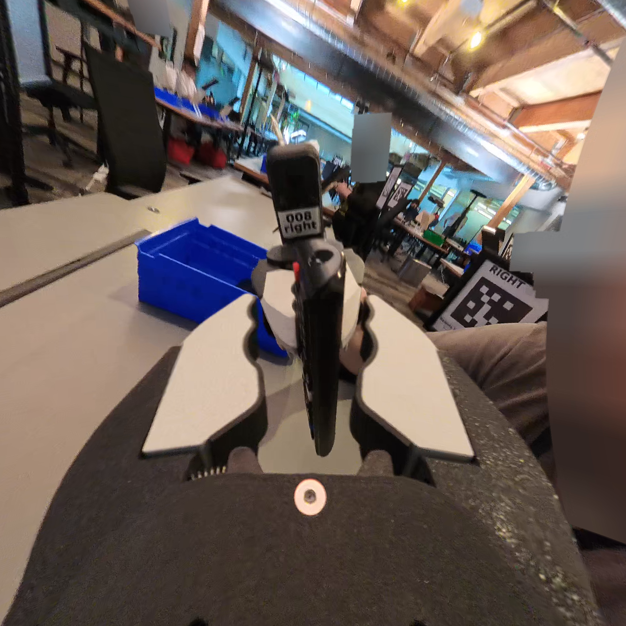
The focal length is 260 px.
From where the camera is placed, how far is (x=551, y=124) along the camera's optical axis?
4.234m

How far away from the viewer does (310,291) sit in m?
0.112

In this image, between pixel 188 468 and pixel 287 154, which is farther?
pixel 287 154

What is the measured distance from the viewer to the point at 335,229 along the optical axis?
6.853 ft

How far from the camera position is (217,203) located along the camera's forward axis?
3.709 ft

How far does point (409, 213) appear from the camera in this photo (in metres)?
4.863

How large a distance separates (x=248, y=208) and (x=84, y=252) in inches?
36.43

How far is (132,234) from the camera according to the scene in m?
0.588

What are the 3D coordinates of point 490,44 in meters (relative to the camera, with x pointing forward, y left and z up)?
(3.940, -2.668, 4.022)

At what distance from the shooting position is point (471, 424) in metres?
0.068

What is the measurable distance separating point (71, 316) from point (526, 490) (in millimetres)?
480

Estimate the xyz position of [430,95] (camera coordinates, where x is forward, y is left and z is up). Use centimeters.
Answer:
(474.4, -212.3, 392.5)

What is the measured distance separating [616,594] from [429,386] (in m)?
0.350

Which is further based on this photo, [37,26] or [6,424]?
[37,26]

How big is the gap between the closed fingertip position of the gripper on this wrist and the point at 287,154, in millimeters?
138

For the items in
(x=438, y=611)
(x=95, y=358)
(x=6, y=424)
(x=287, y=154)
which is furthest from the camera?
(x=95, y=358)

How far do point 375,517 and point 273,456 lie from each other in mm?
318

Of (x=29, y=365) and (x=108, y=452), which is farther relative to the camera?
(x=29, y=365)

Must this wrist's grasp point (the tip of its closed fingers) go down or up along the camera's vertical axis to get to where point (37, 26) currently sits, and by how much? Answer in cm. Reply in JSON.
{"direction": "up", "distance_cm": 67.4}

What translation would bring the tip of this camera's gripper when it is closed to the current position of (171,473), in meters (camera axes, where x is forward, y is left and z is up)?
(-0.088, 0.029, -0.042)

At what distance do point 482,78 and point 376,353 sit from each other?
6.533 m

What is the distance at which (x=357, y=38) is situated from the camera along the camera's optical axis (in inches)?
178.56

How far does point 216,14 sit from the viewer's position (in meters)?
4.920

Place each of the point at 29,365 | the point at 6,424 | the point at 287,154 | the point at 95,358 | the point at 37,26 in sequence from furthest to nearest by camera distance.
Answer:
the point at 37,26 > the point at 95,358 > the point at 29,365 > the point at 6,424 > the point at 287,154

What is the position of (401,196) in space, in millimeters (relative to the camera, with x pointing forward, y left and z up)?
(2761, -934, 1225)

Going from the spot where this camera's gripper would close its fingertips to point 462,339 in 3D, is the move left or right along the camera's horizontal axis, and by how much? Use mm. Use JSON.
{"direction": "right", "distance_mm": 235}

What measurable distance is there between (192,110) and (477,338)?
16.222ft
